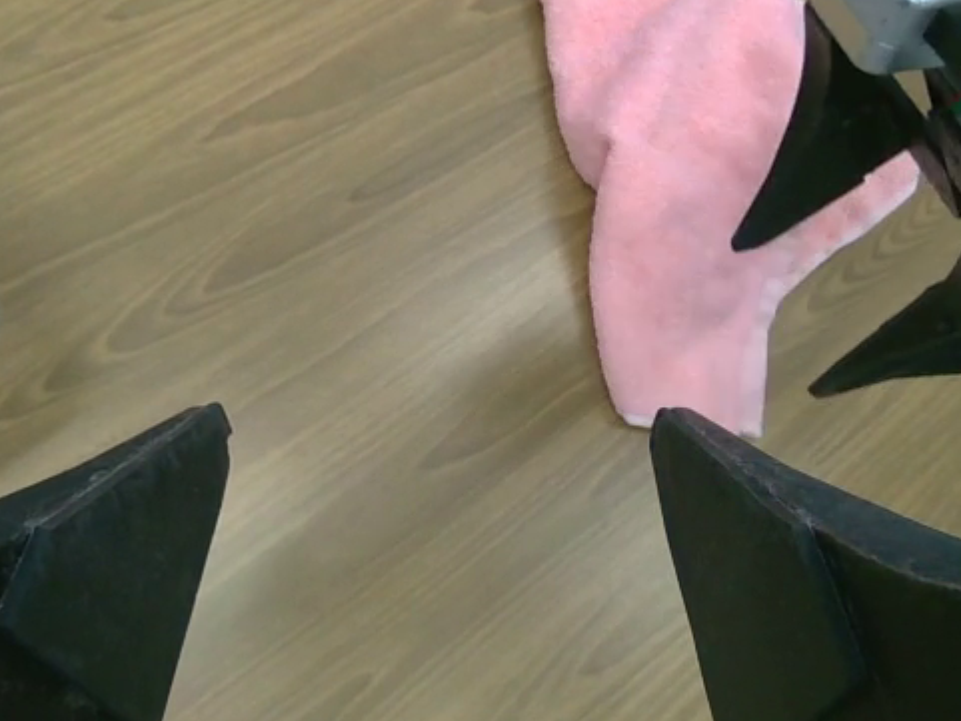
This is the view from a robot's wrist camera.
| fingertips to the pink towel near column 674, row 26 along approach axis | 13.7 inches. |
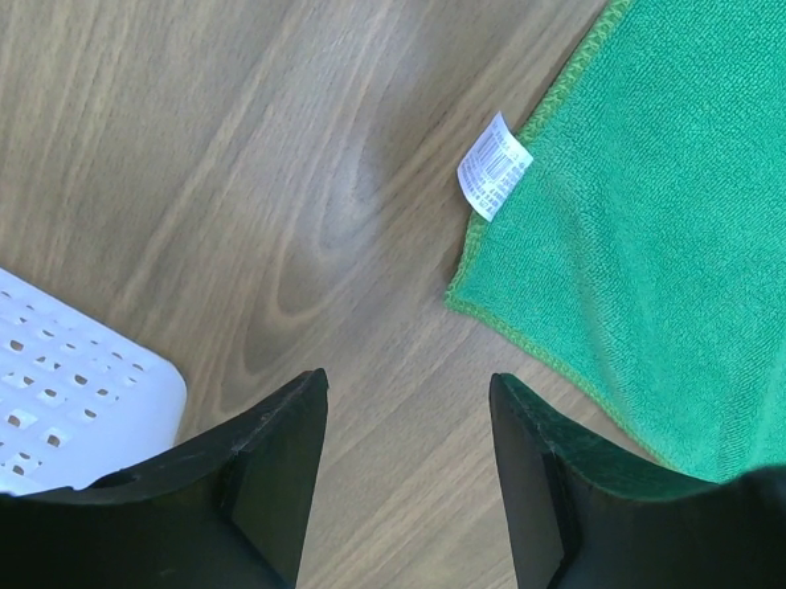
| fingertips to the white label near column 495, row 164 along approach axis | 2.7 inches. |
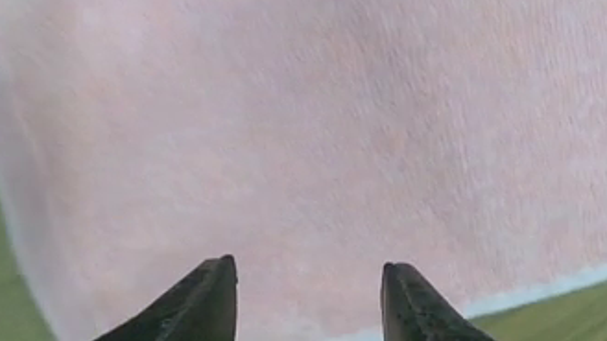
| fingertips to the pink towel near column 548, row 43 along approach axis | 4.7 inches. |
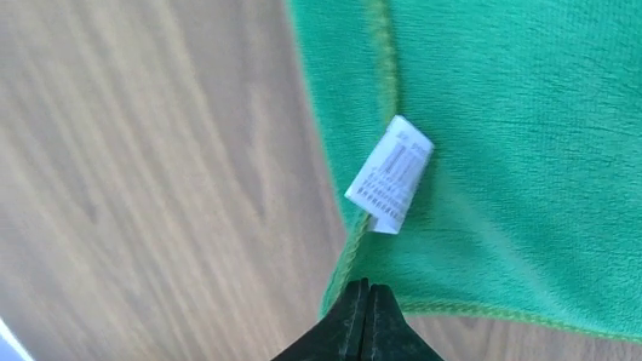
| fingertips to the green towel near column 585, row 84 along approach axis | 0.8 inches. |
